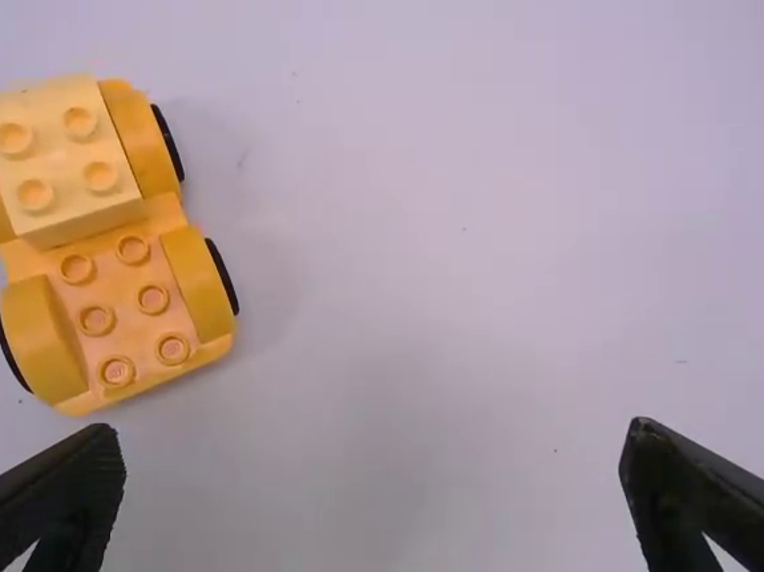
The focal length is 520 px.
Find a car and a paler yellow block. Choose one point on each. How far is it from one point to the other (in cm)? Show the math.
Car: pixel (101, 255), depth ≈ 15.0 cm
Paler yellow block: pixel (57, 158), depth ≈ 13.6 cm
Difference across the image ≈ 2.6 cm
Depth difference = 15.0 - 13.6 = 1.4 cm
Total distance = √(difference across the image² + depth difference²) = √(2.6² + 1.4²) = 3.0 cm
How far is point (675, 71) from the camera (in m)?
0.266
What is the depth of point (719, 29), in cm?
28.3
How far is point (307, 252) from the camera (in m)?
0.190
